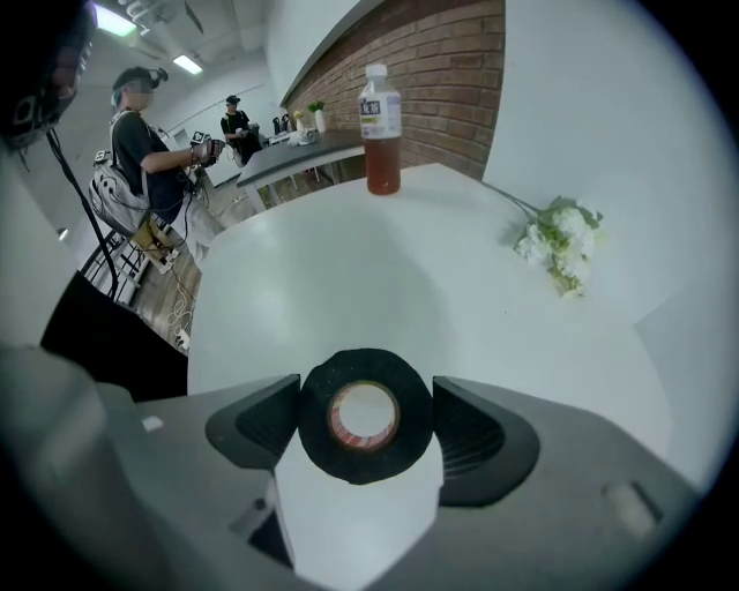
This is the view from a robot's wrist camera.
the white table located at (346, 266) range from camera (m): 0.24
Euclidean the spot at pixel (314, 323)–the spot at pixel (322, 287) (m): 0.05
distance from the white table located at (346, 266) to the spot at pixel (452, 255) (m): 0.15
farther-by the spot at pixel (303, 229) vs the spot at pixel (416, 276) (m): 0.08
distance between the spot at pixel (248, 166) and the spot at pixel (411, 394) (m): 1.32
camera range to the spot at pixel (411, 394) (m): 0.08
